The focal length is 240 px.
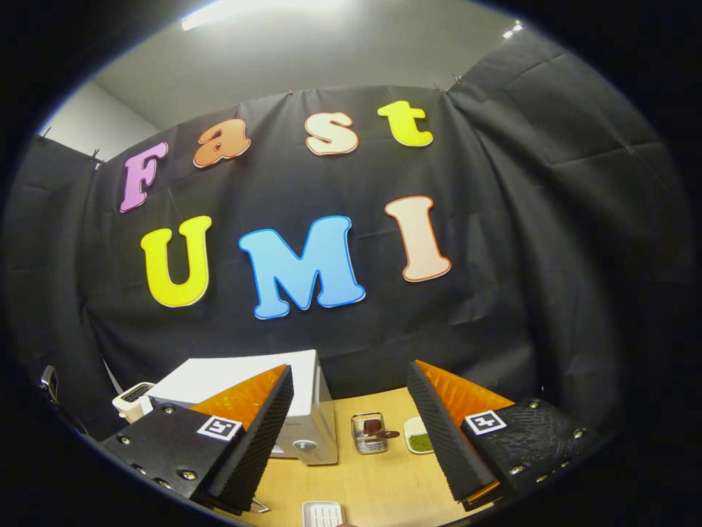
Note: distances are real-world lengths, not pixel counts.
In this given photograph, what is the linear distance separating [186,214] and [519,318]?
118.6 cm

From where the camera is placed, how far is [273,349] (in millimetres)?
649

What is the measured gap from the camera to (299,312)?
2.192 feet

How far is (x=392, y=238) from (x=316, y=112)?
0.599 m

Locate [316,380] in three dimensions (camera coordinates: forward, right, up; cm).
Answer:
(45.9, -7.6, -29.9)

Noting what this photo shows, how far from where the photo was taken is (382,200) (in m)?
0.704

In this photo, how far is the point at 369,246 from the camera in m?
0.699

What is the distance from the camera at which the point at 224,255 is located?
2.072 ft

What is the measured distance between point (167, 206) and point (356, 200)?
0.645m

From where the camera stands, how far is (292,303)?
2.195ft

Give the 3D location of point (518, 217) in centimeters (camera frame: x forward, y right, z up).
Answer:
(60.4, 54.9, 17.6)

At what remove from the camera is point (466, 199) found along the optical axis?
0.706m

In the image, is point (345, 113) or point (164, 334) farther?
point (345, 113)

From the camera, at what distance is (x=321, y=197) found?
2.236 feet

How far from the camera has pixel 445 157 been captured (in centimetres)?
71.2

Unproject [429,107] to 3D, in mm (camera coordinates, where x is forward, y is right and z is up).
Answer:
(720, 329, 738)

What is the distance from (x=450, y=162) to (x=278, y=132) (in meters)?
0.614

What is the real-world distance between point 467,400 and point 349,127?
0.873 metres

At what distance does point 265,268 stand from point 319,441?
53.7 centimetres
